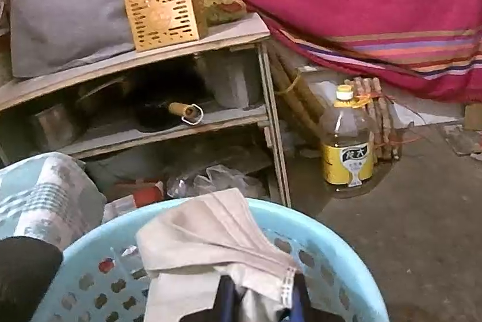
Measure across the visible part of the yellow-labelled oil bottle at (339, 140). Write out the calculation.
Physical size: about 14.6 cm
Endpoints: (322, 142), (371, 138)
Size in pixels = sqrt((371 - 322)^2 + (142 - 138)^2) = 49 px
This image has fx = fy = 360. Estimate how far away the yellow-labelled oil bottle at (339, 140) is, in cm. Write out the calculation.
Distance from the camera = focal length * physical size / size in pixels = 360 * 14.6 / 49 = 107.3 cm
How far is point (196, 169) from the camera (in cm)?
102.5
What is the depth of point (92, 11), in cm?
67.5
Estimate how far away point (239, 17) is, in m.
0.862
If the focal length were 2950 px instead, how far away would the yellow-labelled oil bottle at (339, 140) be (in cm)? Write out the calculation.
Distance from the camera = focal length * physical size / size in pixels = 2950 * 14.6 / 49 = 879.0 cm
